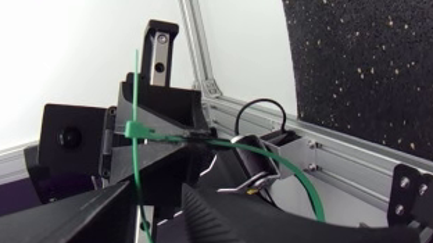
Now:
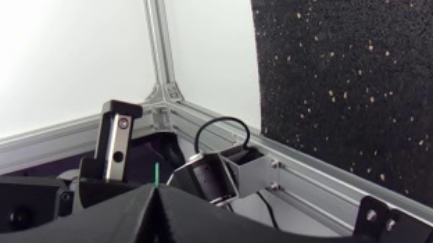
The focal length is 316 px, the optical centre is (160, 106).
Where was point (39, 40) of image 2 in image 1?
[81, 43]
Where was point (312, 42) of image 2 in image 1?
[339, 24]
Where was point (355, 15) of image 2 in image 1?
out of view
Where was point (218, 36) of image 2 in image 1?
[252, 29]
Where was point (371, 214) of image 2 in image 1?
[404, 181]
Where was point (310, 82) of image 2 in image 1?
[339, 62]
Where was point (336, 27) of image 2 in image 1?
[359, 7]
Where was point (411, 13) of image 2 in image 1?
out of view
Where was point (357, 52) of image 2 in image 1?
[379, 28]
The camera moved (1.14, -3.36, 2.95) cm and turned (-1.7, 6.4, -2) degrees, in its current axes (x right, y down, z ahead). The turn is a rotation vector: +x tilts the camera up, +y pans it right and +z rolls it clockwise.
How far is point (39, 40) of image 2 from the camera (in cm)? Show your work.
In image 1: (81, 43)
Lens distortion: too large to triangulate
Depth ≈ 69.4 cm
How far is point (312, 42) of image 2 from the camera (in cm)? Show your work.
In image 1: (339, 24)
Lens distortion: too large to triangulate
Depth ≈ 35.6 cm
